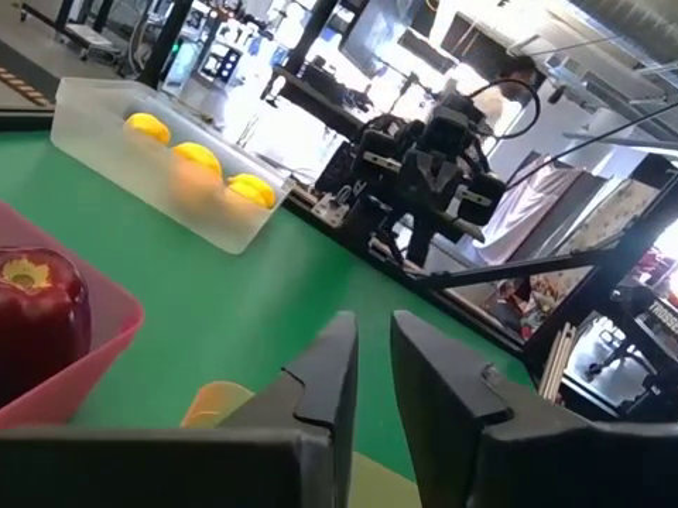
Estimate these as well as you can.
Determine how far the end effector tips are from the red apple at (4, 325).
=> About 163 millimetres.
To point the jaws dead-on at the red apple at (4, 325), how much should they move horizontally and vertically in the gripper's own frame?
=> 144 millimetres to the left, then 34 millimetres down.
